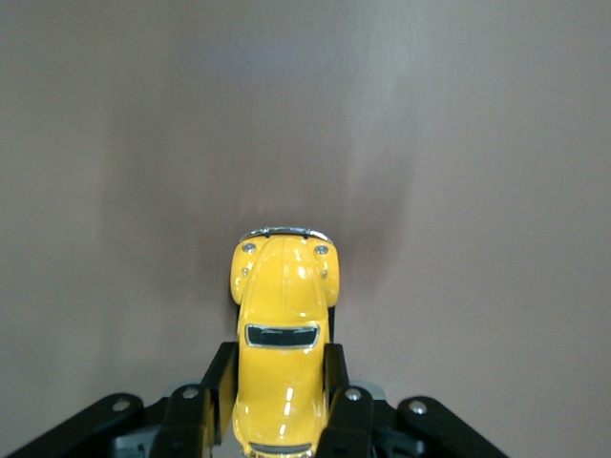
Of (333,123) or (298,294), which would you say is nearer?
(298,294)

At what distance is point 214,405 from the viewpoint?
123 mm

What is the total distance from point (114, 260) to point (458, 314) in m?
0.164

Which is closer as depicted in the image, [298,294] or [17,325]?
[298,294]

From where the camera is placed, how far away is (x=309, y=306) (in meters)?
0.143

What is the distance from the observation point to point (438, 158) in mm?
168

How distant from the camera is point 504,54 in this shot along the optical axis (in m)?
0.163

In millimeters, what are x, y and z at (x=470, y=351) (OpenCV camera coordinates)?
(79, 59, 179)

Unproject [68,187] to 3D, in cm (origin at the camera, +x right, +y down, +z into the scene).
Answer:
(-10.7, -1.9, 16.4)

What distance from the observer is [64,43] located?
15.7 centimetres

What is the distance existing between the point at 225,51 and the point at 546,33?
14.2 cm

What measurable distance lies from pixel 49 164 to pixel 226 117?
0.082 metres

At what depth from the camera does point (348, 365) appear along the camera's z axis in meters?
0.178

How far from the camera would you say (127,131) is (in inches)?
6.39

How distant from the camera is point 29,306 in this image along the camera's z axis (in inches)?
6.68

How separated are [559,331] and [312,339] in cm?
12.8

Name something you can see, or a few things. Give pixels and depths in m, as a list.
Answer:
- yellow car [284, 334]: 0.141 m

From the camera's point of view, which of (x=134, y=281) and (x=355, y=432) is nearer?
(x=355, y=432)
